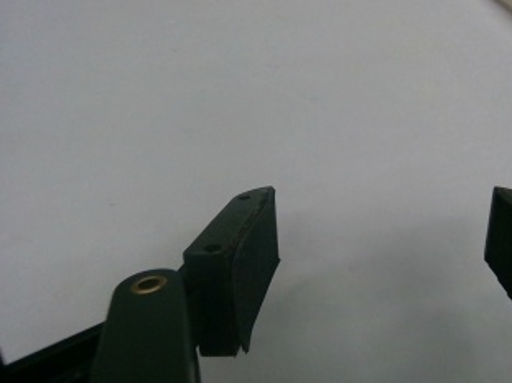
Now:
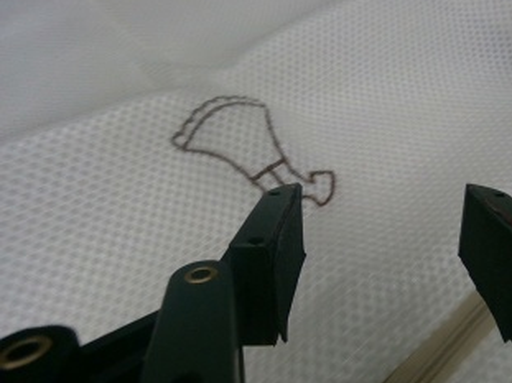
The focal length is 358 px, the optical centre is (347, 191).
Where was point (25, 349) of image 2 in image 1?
on the gripper
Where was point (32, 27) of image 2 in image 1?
out of view
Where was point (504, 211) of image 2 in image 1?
on the gripper
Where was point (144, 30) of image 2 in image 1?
out of view
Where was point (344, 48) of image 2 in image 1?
out of view
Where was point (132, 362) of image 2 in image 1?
on the gripper
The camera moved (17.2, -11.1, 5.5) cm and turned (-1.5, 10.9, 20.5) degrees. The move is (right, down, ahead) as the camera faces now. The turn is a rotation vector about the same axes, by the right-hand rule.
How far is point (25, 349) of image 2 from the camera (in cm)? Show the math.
Match in image 1: it moves with the camera, so can't triangulate
Estimated depth ~ 5.5 cm
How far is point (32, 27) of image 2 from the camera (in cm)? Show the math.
Match in image 1: out of view, so can't triangulate
Estimated depth ~ 23.0 cm
